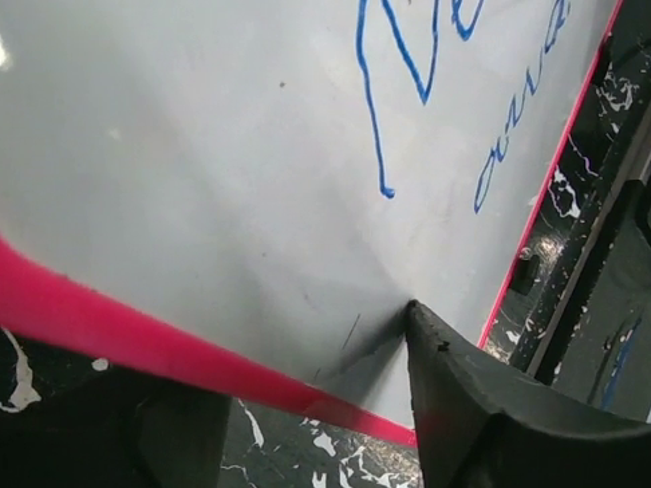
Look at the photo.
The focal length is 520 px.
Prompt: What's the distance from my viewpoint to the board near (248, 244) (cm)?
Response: about 9.0 centimeters

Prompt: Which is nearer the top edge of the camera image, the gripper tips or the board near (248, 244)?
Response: the board near (248, 244)

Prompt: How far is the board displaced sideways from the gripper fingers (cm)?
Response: left by 1.1 centimeters

